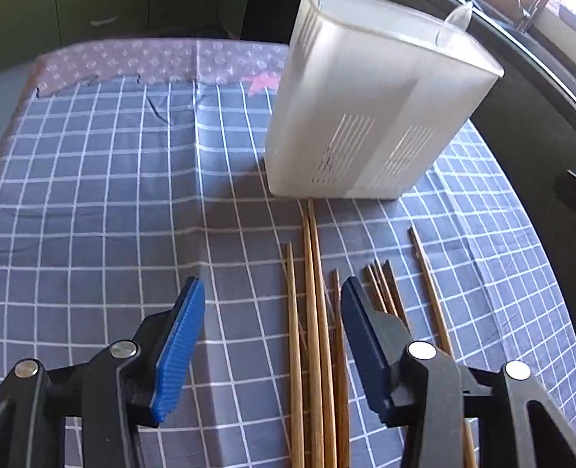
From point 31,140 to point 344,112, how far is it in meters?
0.277

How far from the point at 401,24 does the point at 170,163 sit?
8.42 inches

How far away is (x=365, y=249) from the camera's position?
27.2 cm

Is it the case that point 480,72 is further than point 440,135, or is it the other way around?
point 440,135

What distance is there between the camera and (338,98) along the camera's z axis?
7.37 inches

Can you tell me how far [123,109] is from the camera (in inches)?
11.17

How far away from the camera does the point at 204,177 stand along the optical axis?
26.7 centimetres

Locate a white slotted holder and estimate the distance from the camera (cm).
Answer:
[361,106], 19.6 cm

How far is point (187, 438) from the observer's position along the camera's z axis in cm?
17.0

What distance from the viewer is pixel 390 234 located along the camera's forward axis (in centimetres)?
28.7

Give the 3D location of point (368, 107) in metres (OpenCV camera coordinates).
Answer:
(0.051, -0.078, 0.198)

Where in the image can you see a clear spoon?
[455,22]

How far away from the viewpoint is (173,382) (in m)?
0.078

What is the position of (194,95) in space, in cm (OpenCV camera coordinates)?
(-9.5, -14.0, 31.4)

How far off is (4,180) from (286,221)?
0.818 ft

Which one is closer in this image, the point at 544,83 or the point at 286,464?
the point at 286,464

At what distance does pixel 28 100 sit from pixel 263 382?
351 mm

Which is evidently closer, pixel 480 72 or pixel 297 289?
pixel 480 72

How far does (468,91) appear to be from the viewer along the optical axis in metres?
0.190
